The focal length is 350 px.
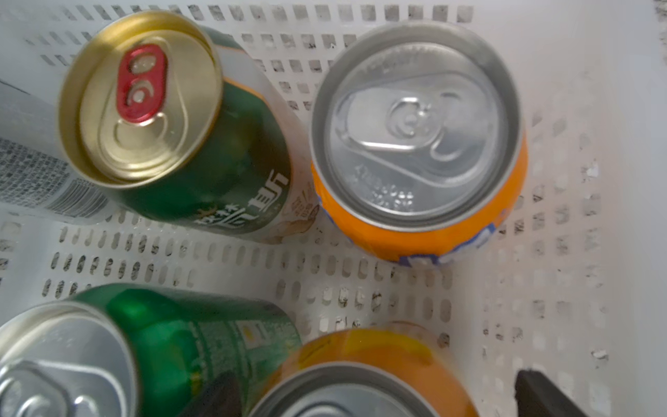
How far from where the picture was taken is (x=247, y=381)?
125mm

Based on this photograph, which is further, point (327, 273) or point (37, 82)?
point (37, 82)

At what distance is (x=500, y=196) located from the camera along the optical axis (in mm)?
79

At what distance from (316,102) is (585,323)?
97 millimetres

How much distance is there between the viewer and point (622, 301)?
82 millimetres

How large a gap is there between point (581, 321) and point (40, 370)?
0.147m

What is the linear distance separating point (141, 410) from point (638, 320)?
121 mm

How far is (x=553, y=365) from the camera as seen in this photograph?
109 mm

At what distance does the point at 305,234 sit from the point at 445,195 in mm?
135

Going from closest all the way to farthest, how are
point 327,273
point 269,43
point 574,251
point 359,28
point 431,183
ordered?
1. point 431,183
2. point 574,251
3. point 359,28
4. point 269,43
5. point 327,273

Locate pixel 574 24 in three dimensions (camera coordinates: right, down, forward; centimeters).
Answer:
(8.3, -5.9, 11.0)

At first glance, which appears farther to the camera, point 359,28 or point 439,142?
point 359,28

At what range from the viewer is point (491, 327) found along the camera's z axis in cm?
16.0

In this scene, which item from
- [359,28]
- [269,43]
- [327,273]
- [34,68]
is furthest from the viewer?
[34,68]

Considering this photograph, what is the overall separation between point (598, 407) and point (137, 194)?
138 mm

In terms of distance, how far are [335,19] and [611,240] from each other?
0.133 metres

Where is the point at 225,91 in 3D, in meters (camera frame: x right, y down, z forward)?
(-0.030, -0.032, 0.104)

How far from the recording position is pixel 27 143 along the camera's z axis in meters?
0.175

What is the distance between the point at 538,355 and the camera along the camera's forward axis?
12.0 centimetres

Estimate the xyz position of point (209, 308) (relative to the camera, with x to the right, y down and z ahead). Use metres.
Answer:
(-0.042, 0.032, 0.128)

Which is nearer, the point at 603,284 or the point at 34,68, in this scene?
the point at 603,284

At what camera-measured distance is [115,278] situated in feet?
0.745

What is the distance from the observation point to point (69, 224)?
0.242 metres
